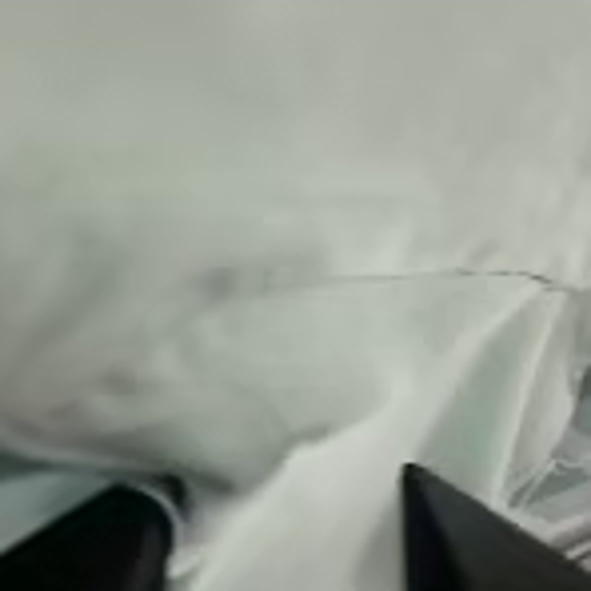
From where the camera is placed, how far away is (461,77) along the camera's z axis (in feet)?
0.539

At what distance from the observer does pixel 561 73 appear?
0.180m

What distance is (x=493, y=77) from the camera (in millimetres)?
169

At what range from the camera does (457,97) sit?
0.167 m

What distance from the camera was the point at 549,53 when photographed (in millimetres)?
174

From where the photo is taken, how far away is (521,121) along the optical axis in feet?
0.601

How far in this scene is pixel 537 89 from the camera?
17.9 centimetres

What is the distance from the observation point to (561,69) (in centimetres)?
17.9
